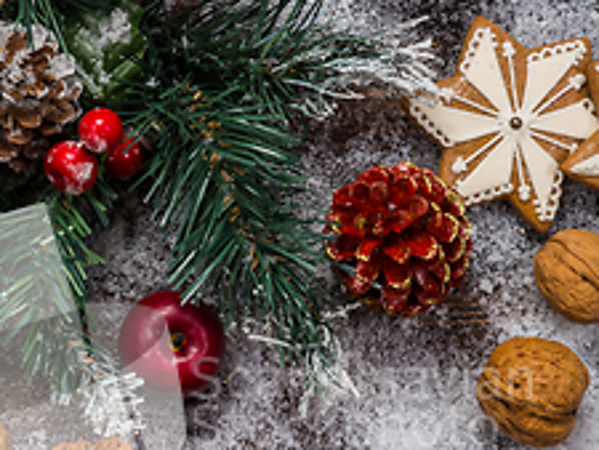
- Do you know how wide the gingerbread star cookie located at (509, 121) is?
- I'd estimate 2.7 inches.
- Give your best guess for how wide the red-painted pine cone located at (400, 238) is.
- I'd say 2.0 inches.
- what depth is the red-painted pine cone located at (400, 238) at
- The red-painted pine cone located at (400, 238) sits about 18.4 inches away.
